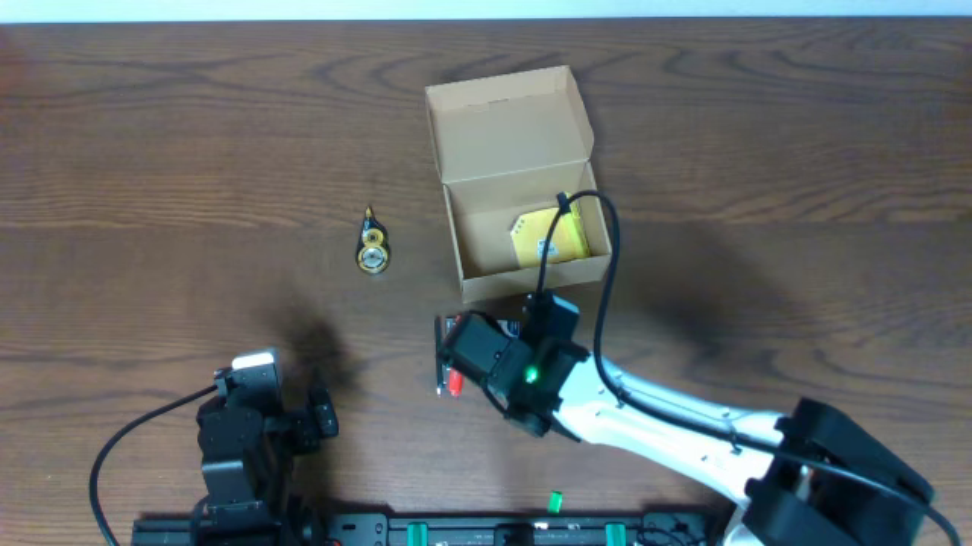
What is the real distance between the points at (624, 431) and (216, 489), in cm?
35.0
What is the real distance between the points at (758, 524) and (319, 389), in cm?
47.5
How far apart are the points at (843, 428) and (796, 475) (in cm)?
5.2
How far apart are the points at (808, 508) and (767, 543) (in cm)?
3.8
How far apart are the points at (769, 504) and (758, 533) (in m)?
0.020
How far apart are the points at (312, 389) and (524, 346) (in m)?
0.249
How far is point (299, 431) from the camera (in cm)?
73.6
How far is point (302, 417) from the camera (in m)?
0.727
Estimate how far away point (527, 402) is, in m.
0.583
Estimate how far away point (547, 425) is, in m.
0.592
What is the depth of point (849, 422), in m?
0.433
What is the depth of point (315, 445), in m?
0.750
